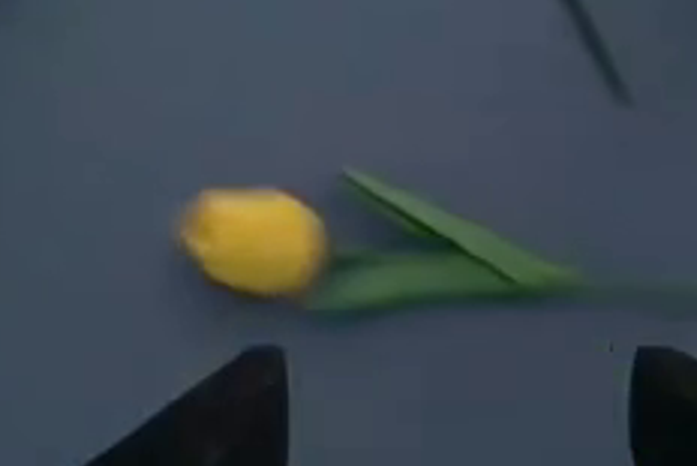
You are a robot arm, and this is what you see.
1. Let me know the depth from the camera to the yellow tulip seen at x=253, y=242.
0.326 m
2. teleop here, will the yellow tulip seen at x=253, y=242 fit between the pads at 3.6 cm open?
No
